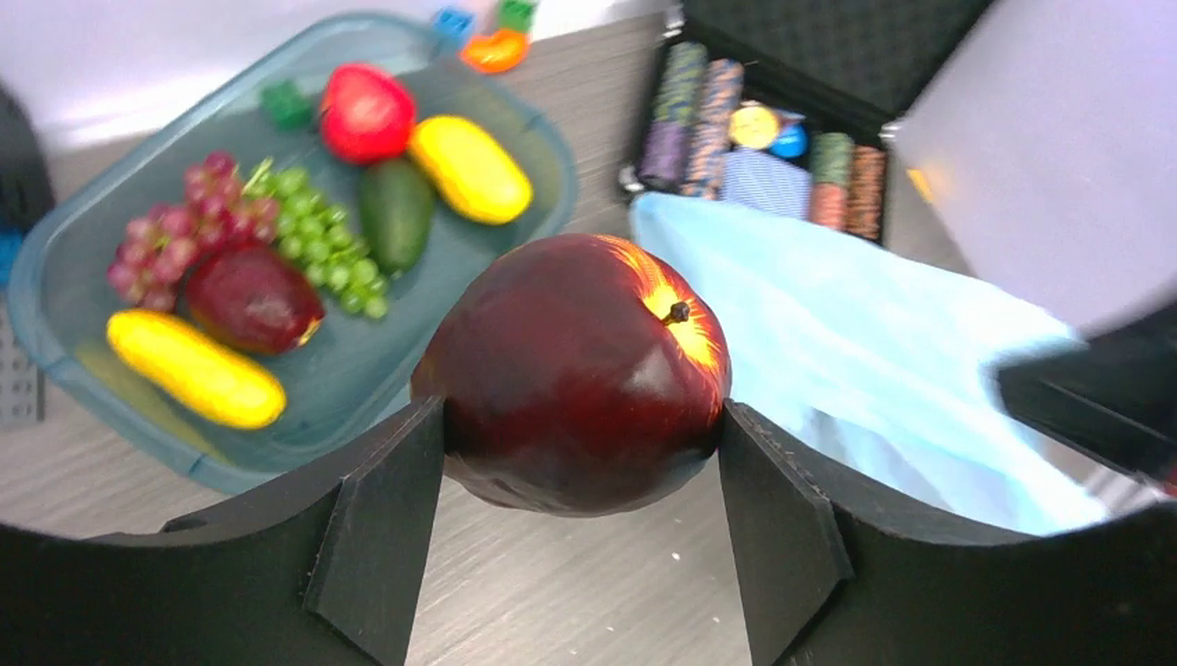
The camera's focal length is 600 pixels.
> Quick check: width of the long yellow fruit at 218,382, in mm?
45mm
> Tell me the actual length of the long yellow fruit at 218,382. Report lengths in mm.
126mm
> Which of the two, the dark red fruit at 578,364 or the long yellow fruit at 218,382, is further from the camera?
the long yellow fruit
